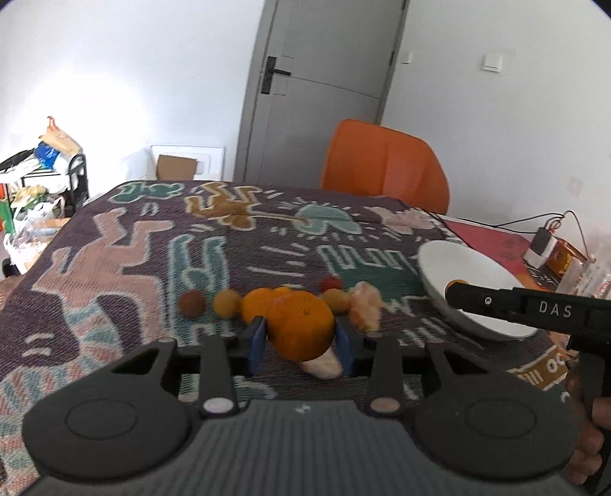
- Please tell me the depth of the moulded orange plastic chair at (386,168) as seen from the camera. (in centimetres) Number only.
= 89
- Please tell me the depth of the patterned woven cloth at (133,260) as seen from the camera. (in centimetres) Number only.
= 28
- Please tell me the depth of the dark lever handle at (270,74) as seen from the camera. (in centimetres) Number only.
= 140
